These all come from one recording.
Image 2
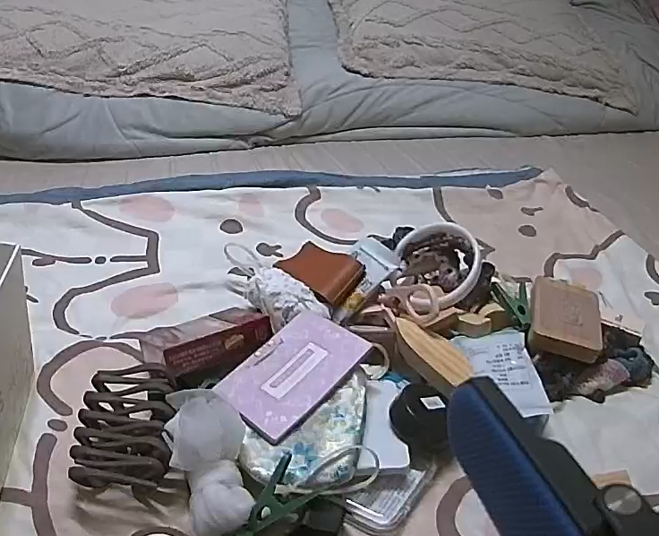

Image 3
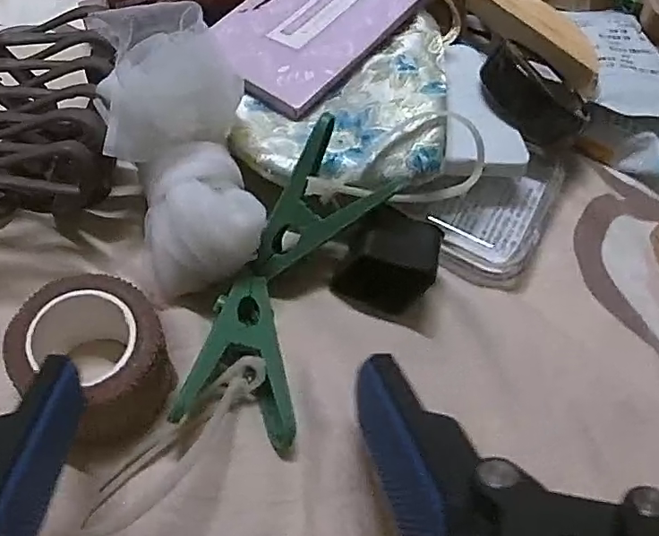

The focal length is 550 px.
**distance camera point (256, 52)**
197 millimetres

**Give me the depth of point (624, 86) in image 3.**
218 millimetres

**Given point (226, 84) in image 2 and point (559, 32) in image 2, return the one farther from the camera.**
point (559, 32) in image 2

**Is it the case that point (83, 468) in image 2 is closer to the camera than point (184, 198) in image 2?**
yes

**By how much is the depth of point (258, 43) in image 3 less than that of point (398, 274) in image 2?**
271 millimetres

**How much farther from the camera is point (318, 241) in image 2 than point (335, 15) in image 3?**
388 millimetres

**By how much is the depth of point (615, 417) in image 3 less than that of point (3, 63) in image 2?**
608 millimetres

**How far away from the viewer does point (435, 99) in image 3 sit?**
173 millimetres

